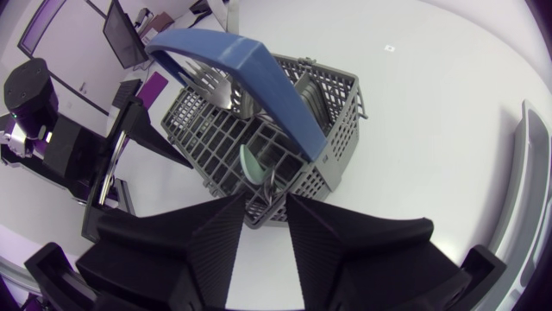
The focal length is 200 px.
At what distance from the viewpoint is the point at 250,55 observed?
7.3 centimetres

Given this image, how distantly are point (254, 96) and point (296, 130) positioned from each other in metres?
0.035

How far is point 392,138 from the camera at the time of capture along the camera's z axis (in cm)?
22.2

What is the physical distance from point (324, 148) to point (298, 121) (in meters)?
0.042

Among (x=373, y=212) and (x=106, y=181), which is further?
(x=373, y=212)

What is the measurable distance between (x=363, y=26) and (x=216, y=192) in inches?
16.26

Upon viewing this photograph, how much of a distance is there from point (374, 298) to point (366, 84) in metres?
0.304

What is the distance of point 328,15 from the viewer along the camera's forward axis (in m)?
0.382

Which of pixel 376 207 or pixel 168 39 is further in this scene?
pixel 376 207

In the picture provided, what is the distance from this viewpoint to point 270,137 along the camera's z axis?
16.4 centimetres

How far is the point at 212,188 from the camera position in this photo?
17.1 cm

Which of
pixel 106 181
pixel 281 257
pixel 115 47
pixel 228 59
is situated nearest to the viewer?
pixel 228 59

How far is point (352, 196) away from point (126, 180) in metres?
0.598

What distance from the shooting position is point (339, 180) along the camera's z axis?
21.8cm

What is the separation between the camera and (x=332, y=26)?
0.359 metres

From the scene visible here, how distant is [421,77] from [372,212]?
226 millimetres

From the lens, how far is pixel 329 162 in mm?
159

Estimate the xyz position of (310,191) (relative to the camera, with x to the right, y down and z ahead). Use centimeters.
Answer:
(3.7, 4.0, 16.5)

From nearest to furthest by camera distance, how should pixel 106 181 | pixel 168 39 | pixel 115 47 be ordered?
pixel 168 39, pixel 106 181, pixel 115 47

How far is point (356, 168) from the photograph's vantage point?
0.231 metres

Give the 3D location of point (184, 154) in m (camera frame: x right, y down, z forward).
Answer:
(-0.093, 0.009, 0.203)

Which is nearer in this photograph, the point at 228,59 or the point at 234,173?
the point at 228,59

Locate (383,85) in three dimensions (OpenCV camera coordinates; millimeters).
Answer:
(178, -92, 256)
